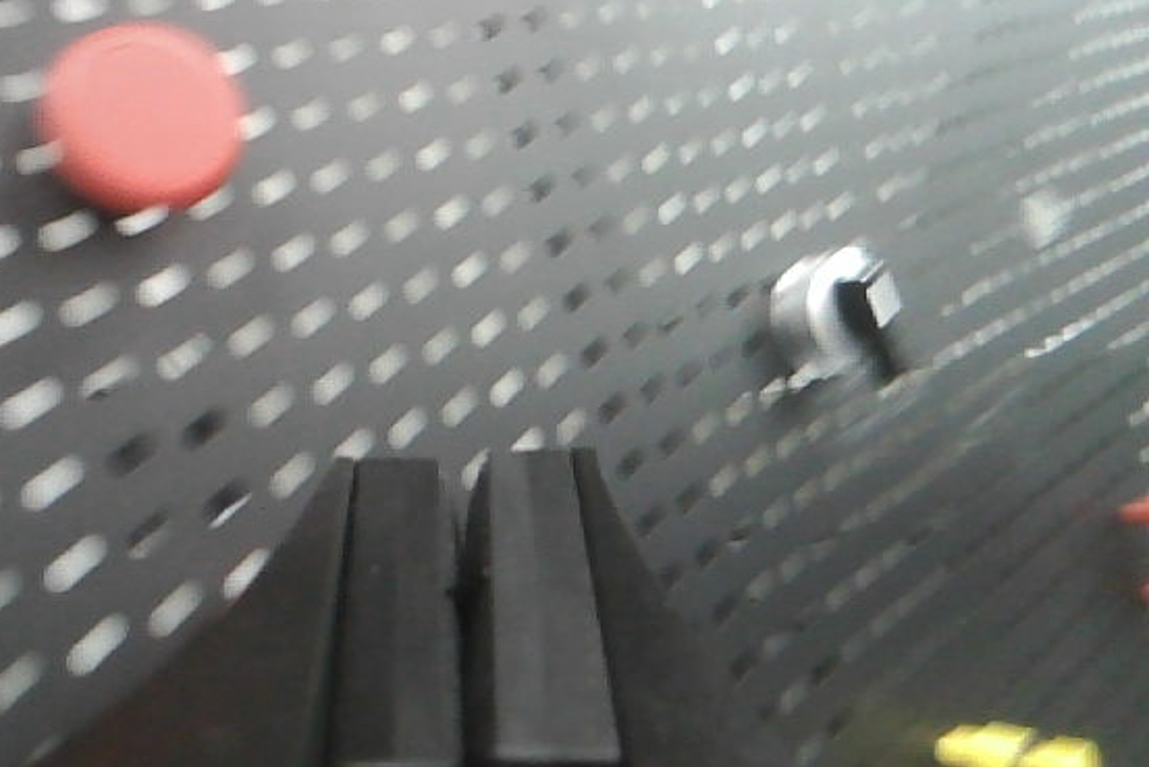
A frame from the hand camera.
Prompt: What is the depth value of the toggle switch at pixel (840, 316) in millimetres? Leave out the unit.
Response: 311

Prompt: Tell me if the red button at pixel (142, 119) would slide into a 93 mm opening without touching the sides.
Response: Yes

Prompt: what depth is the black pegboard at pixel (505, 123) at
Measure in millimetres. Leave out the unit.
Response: 278

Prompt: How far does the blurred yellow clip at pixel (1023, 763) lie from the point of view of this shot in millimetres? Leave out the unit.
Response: 300

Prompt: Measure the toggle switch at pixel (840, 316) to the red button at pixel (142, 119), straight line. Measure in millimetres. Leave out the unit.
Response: 214

